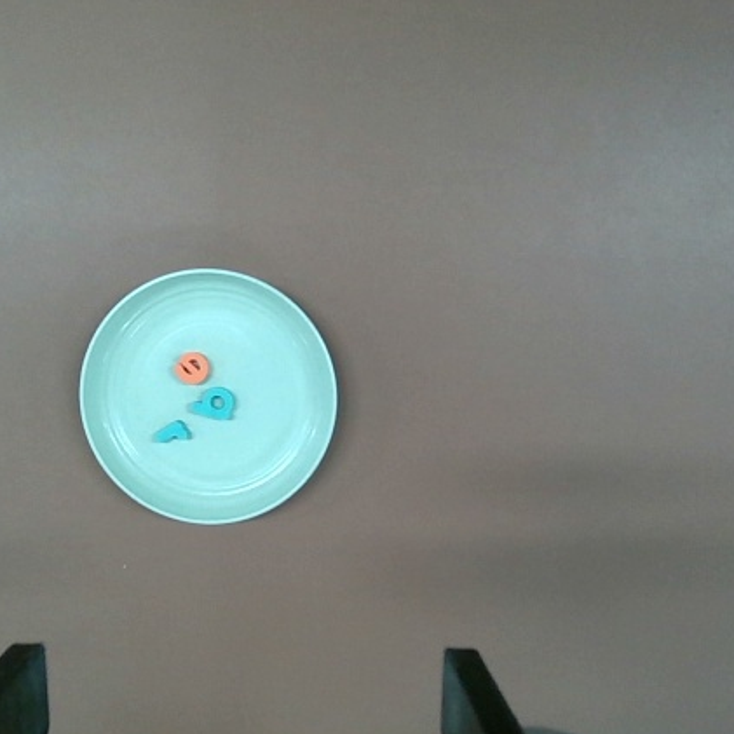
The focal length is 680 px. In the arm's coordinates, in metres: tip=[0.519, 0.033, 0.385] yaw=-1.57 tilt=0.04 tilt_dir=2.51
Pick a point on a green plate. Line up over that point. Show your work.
Green plate: pixel (276, 330)
Going straight down, the gripper lands at: (288, 422)
Error right in the picture ~ -0.008 m
Error up in the picture ~ 0.073 m
Picture right, in the arm's axes = (cos(yaw), sin(yaw)) = (cos(-1.57), sin(-1.57)) = (0.001, -1.000)
Picture up, in the arm's axes = (-sin(yaw), cos(yaw)) = (1.000, 0.001)
Move = error right * picture right + error up * picture up = -0.008 * (0.001, -1.000) + 0.073 * (1.000, 0.001) = (0.073, 0.008) m
New position = tip + move = (0.519, 0.033) + (0.073, 0.008) = (0.592, 0.041) m
Distance to move = sqrt(0.073**2 + 0.008**2) = 0.073 m
Already lined up (within 0.02 m)? 0.073 >= 0.02, so no
